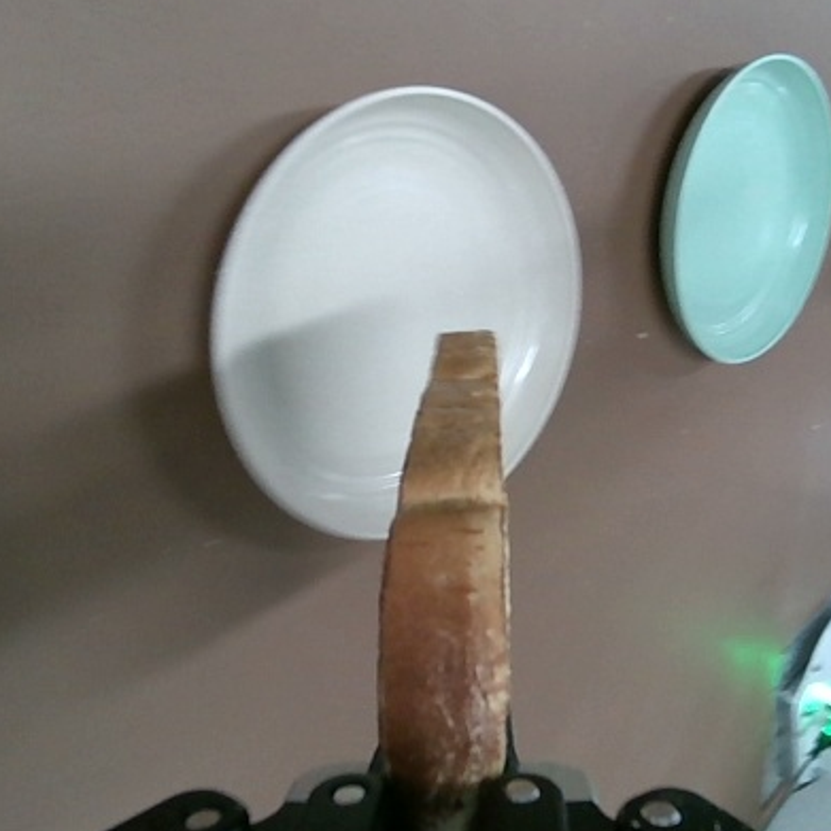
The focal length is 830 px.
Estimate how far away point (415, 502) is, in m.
0.12
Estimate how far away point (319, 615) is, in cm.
40.2
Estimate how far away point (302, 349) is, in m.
0.35
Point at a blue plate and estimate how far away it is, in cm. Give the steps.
Position in the image: (749, 205)
Opposite edges: (719, 361), (779, 56)
Size in the image = sqrt((779 - 719)**2 + (361 - 56)**2) = 311 px
True size ~ 19.9 cm
Distance from the camera = focal length * true size / size in the image = 830 * 19.9 / 311 = 53.1 cm
